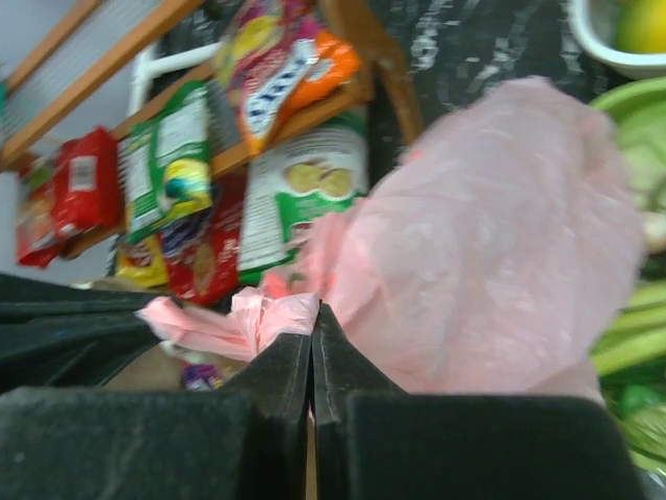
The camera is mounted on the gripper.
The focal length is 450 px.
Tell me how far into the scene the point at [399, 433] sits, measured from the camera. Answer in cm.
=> 3.2
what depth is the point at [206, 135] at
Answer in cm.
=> 47.5
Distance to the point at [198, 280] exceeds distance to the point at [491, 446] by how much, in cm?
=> 54.1
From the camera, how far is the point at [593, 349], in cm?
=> 34.2
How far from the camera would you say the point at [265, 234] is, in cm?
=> 49.2
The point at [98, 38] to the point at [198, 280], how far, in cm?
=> 29.2
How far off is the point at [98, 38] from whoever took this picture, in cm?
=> 39.5
